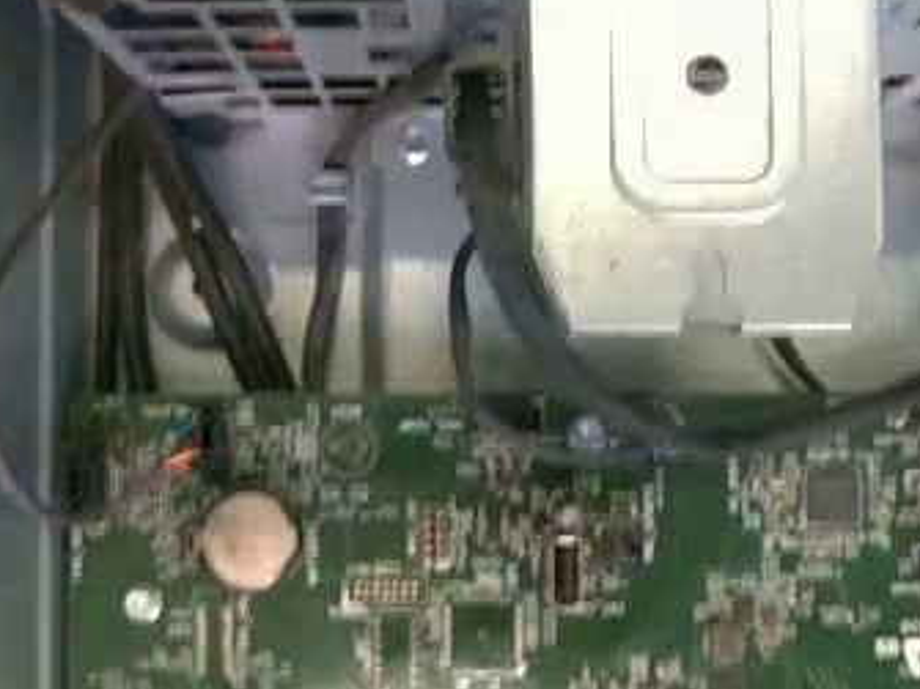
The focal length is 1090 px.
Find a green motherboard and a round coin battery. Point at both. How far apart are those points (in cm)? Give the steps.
Green motherboard: pixel (676, 586), depth: about 22.9 cm
Round coin battery: pixel (251, 539), depth: about 22.5 cm
Offset across the image: about 8.9 cm
Depth offset = 22.9 - 22.5 = 0.4 cm
Distance = sqrt(offset across the image^2 + depth offset^2) = sqrt(8.9^2 + 0.4^2) = 8.9 cm
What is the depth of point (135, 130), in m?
0.237
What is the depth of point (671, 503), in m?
0.230
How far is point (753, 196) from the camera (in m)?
0.149
